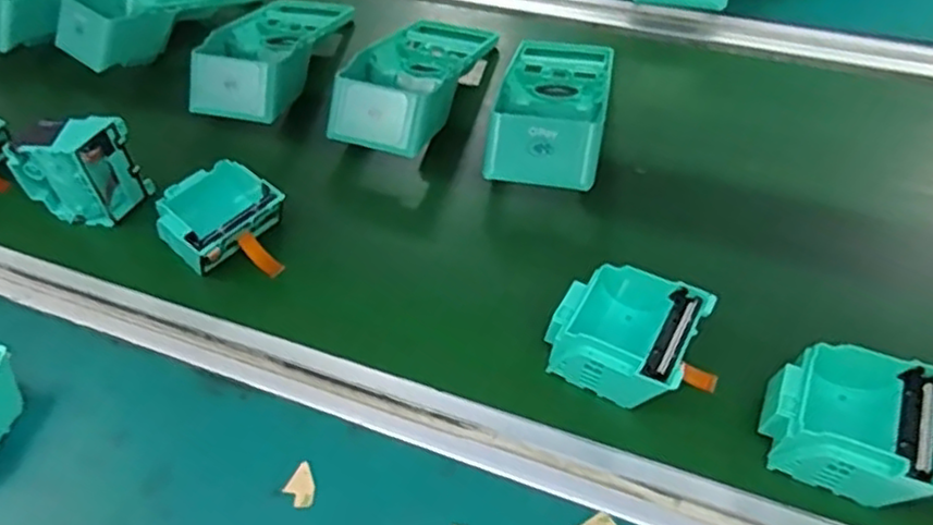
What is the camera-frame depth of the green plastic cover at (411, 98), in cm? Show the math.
Opposite edges: (327, 135), (496, 34)
Physical size across the line of sight ~ 16.1 cm
Size in pixels = sqrt((496 - 327)**2 + (135 - 34)**2) = 197 px
Focal length ~ 710 px
Distance from the camera = focal length * physical size / size in pixels = 710 * 16.1 / 197 = 58.0 cm
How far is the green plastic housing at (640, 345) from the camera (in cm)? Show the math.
Opposite edges: (549, 321), (683, 379)
Physical size across the line of sight ~ 8.7 cm
Size in pixels = sqrt((683 - 549)**2 + (379 - 321)**2) = 146 px
Distance from the camera = focal length * physical size / size in pixels = 710 * 8.7 / 146 = 42.3 cm
